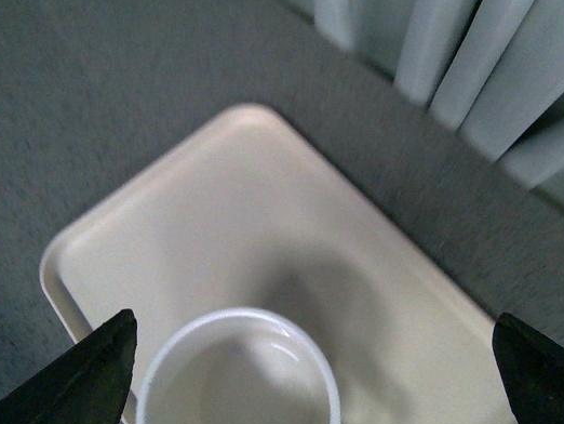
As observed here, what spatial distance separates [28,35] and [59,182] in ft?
0.582

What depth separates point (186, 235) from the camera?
319 mm

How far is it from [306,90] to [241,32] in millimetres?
93

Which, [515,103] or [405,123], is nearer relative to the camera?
[515,103]

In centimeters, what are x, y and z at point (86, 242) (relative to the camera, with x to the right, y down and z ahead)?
(-14.6, 2.3, 32.1)

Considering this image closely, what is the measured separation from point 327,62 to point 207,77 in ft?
0.349

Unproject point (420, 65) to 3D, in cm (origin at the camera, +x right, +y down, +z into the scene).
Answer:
(10.2, -10.8, 32.1)

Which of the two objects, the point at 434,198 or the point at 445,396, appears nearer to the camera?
the point at 445,396

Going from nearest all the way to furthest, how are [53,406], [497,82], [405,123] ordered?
[53,406] < [497,82] < [405,123]

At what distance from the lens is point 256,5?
1.373 ft

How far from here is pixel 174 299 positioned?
0.980 feet

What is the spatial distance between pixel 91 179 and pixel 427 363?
11.22 inches

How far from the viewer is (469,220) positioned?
0.309 metres

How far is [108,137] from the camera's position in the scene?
362 millimetres

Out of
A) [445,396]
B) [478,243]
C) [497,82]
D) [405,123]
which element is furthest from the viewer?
[405,123]

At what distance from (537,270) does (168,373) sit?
248mm

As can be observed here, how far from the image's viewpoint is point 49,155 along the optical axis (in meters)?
0.357

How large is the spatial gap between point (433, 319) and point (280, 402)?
4.46 inches

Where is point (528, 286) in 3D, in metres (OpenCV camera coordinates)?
(0.166, 0.050, 0.287)

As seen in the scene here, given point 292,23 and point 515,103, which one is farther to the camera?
point 292,23

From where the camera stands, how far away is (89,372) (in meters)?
0.076

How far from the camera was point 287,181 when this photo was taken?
0.332 meters

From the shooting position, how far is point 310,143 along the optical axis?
1.128ft
